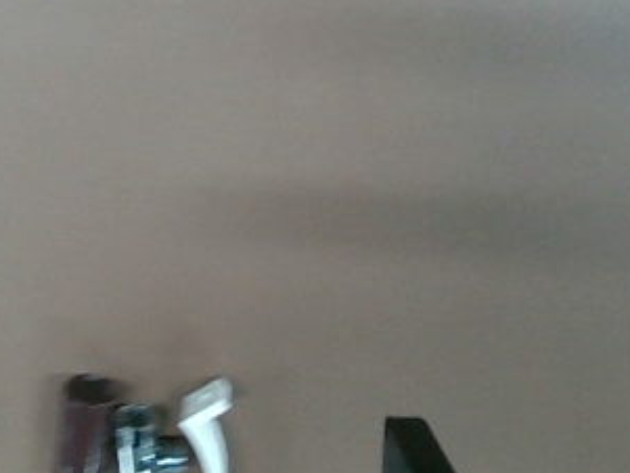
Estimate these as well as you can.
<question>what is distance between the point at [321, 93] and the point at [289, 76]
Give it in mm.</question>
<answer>The distance is about 18 millimetres.</answer>
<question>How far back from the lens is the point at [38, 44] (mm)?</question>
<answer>383 millimetres, roughly.</answer>
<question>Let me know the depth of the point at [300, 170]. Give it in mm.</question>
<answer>Estimated at 426 millimetres.</answer>
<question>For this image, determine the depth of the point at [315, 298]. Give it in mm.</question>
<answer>Roughly 452 millimetres from the viewpoint.</answer>
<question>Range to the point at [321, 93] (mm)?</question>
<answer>413 millimetres, roughly.</answer>
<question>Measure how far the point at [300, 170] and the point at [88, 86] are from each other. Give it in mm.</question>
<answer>I'd say 117 millimetres.</answer>
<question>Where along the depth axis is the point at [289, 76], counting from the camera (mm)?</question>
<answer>Approximately 407 millimetres.</answer>
